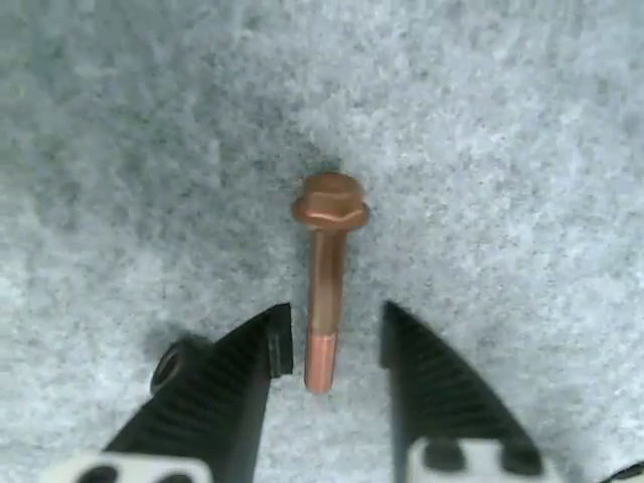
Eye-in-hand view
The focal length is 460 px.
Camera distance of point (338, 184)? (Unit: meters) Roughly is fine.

0.10 m

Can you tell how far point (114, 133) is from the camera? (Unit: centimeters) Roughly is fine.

9 cm

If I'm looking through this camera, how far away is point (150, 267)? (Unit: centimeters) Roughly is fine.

11 cm

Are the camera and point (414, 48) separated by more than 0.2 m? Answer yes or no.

No

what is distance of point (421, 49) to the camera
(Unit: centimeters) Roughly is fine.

9 cm

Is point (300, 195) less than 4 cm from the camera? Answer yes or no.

No

